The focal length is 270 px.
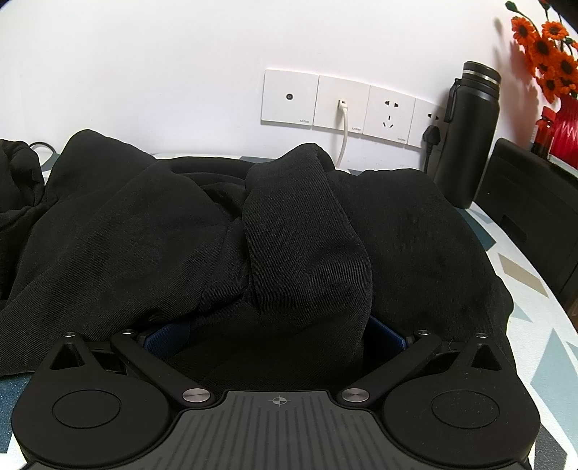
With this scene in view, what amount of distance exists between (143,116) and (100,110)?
10.8 centimetres

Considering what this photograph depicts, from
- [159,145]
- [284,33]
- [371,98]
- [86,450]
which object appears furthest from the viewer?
[159,145]

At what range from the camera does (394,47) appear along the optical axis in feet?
1.068

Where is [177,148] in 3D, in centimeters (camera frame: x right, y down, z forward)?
(-18.4, -19.4, 45.3)

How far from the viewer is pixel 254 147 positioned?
17.72 inches

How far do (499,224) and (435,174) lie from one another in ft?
0.503

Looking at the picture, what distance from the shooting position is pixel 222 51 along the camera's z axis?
1.150ft

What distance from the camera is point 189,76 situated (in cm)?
37.6

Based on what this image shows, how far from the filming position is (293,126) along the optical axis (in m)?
0.425

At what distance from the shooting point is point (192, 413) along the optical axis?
2.01 inches

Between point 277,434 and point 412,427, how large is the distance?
0.093ft

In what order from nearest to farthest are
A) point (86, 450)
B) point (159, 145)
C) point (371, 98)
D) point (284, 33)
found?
point (86, 450) < point (284, 33) < point (371, 98) < point (159, 145)

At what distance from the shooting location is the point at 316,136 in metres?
0.432

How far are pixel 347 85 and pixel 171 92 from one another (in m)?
0.302

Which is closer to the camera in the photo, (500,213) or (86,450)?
(86,450)

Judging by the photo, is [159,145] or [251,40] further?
[159,145]

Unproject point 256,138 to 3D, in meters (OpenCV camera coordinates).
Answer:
(-0.035, -0.199, 0.440)

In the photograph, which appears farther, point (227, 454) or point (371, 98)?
point (371, 98)

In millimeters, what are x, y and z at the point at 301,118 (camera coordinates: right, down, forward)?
(40, -226, 414)

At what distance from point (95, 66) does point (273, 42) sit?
34.9 centimetres

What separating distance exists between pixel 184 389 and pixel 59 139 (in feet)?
2.180

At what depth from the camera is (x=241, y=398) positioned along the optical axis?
0.058 m

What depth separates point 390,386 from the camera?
0.060 metres
